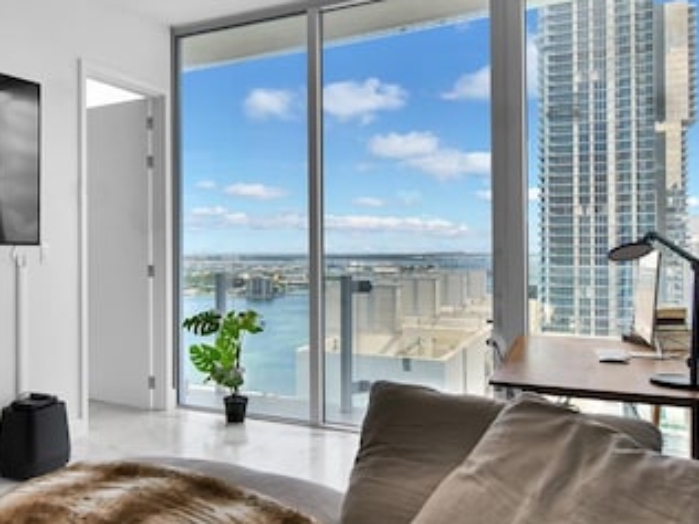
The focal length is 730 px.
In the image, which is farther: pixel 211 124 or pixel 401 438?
pixel 211 124

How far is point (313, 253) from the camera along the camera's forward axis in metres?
4.70

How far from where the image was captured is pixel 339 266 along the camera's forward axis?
184 inches

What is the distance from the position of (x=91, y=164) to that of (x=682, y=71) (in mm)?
3733

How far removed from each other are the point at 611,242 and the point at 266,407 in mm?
2336

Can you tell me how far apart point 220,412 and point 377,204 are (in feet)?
5.92

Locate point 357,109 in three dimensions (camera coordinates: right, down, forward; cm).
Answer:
(3, -94, 456)

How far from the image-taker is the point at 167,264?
4980 mm

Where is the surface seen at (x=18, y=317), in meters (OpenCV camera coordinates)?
(-1.74, 0.30, 3.60)

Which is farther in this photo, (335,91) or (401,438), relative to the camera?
(335,91)

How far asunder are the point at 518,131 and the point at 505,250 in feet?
2.13

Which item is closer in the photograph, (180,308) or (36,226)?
(36,226)

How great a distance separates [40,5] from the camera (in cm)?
373

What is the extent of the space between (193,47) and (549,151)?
249 centimetres

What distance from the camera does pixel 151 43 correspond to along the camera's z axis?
4771 millimetres

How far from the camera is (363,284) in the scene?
4.63 m

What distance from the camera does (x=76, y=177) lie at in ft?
13.2

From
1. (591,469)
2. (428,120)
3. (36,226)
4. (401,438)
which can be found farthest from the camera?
(428,120)

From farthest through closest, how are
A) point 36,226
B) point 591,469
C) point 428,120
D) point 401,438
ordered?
point 428,120, point 36,226, point 401,438, point 591,469

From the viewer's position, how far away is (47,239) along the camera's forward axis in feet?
12.5

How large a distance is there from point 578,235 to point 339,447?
1.74m

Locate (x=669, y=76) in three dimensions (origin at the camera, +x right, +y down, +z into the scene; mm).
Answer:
(1520, -914, 3899)

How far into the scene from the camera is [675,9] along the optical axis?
3922mm
